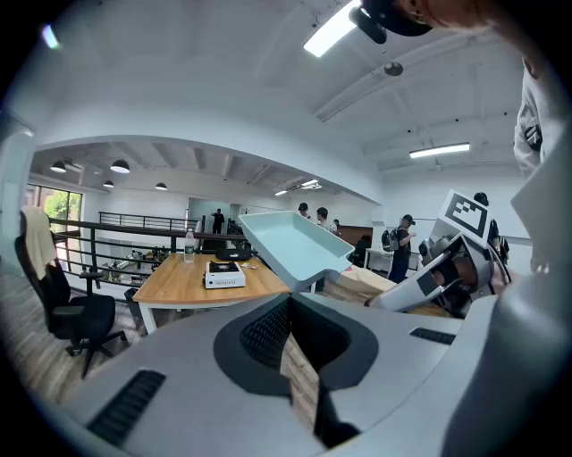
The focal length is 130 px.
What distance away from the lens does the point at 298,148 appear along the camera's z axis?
6.904 ft

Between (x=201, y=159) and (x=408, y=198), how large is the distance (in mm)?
7271

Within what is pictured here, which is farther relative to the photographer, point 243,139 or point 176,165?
point 176,165

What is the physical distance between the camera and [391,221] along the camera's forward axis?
3.419 m

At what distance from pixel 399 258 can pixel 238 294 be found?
2.770 m

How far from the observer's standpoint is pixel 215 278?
764 mm

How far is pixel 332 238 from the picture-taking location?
284mm

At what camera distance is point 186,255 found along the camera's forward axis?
1.074 m

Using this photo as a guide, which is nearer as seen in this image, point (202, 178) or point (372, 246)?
point (372, 246)

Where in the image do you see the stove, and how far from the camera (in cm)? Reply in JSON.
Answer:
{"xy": [223, 273], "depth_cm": 84.1}

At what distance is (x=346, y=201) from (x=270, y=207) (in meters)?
3.520

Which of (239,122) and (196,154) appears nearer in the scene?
(239,122)

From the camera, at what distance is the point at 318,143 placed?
7.644 feet

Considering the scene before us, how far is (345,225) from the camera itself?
4.944 m

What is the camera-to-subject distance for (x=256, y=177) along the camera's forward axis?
5.590m

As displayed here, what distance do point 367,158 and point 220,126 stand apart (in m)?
3.571

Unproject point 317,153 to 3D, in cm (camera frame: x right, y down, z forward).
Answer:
(56.6, -141.1, 232.1)

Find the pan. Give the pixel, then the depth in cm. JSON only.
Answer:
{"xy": [290, 246], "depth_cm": 29.0}

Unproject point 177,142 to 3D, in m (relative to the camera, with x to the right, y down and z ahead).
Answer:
(-1.416, -1.103, 1.275)
